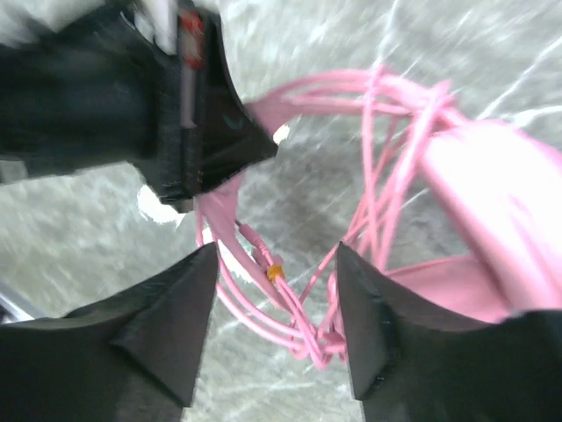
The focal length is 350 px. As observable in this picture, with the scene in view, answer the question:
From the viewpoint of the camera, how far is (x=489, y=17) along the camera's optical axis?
31.2 cm

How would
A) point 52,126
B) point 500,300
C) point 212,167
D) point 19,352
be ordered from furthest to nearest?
1. point 212,167
2. point 500,300
3. point 52,126
4. point 19,352

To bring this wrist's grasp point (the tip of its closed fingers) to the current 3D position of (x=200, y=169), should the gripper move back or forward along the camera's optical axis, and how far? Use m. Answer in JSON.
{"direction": "forward", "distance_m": 0.044}

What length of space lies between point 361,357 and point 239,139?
0.158 m

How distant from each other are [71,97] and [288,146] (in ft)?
0.735

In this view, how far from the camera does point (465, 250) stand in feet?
1.030

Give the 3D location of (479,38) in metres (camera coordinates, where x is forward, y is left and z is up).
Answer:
(0.314, -0.175, 0.156)

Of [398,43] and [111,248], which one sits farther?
[111,248]

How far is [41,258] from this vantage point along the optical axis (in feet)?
1.277

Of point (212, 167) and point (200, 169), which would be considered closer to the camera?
point (200, 169)

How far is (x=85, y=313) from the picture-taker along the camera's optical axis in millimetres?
76

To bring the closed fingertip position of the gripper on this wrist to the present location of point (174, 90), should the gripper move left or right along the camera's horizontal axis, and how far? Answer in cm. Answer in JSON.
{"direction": "left", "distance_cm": 4.4}

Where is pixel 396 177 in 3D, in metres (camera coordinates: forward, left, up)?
(0.179, -0.056, 0.016)

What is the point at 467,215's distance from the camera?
17.2 centimetres

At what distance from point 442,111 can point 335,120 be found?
0.161 metres

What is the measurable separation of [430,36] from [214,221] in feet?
0.872

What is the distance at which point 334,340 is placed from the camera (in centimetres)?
20.9

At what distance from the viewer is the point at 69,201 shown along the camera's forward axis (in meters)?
0.383

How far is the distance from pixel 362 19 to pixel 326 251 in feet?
0.743

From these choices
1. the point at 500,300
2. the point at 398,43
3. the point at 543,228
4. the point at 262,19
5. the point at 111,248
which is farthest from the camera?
the point at 111,248

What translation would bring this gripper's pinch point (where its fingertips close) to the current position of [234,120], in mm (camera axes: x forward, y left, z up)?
(59, 27, 72)

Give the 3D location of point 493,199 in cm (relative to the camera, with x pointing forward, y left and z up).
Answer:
(16.5, -9.9, 0.5)

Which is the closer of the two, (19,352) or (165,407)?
(19,352)

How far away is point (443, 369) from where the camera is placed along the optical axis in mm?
52

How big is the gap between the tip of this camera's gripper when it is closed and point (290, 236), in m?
0.193

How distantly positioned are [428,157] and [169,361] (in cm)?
15.2

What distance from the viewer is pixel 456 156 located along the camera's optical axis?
0.563 feet
